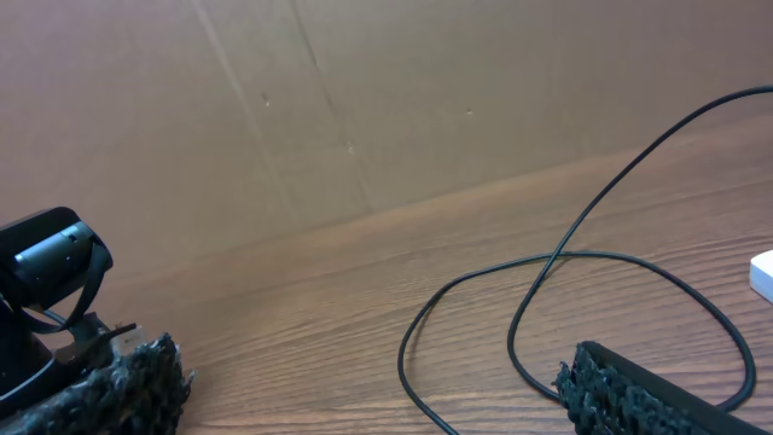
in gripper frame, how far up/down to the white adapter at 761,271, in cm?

Move 8cm down.

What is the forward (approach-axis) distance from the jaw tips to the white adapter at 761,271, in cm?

The white adapter at 761,271: 17cm.

